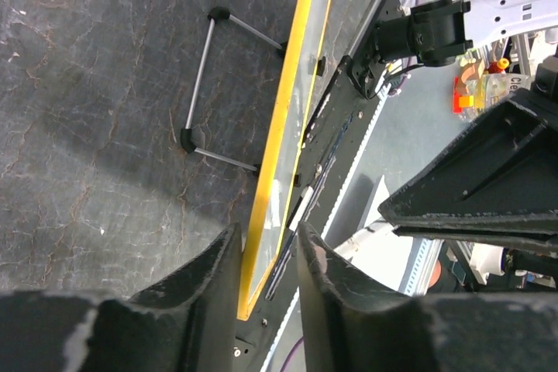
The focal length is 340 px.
Operator: Robot, is the yellow strip near 300,19 under 2 in from your finger tips? Reply YES or NO.
Robot: NO
